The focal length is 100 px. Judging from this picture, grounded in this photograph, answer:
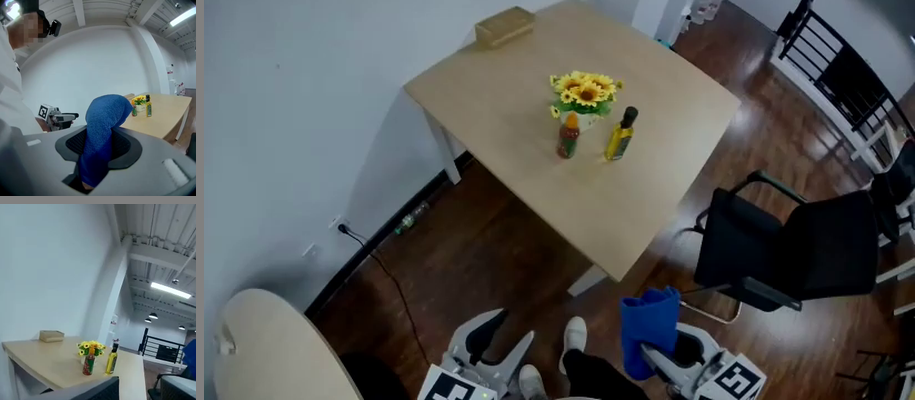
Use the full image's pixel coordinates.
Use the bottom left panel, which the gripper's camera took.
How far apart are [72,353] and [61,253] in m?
0.907

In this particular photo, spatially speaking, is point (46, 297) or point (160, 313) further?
point (160, 313)

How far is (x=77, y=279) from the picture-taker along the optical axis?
1349mm

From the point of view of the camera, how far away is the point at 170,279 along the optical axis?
2.798m

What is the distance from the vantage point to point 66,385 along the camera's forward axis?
37.7 centimetres

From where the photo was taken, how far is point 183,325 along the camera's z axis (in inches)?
134.19

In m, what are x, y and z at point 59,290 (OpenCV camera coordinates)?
(-0.394, -0.126, 1.124)

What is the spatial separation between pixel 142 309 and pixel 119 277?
295.3 centimetres

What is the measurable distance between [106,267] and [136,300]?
2933mm

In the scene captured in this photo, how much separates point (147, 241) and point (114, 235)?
0.800 meters

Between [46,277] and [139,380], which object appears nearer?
[139,380]

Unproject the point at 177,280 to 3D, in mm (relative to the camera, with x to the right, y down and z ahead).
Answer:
(1762, -608, 1893)

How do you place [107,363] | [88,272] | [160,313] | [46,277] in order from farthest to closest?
[160,313] → [88,272] → [46,277] → [107,363]

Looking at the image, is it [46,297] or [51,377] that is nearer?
[51,377]

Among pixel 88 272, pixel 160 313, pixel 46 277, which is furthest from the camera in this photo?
pixel 160 313

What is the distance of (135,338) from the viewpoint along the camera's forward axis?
4142mm

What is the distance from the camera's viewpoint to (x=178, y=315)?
3.631 metres

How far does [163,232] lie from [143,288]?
2.453 meters

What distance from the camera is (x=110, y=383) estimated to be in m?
0.065

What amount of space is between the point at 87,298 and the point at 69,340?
0.711 metres

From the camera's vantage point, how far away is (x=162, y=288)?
2405mm

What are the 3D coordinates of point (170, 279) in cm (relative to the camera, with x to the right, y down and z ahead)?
(228.5, -86.2, 278.4)

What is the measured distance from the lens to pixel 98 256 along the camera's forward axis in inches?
64.31
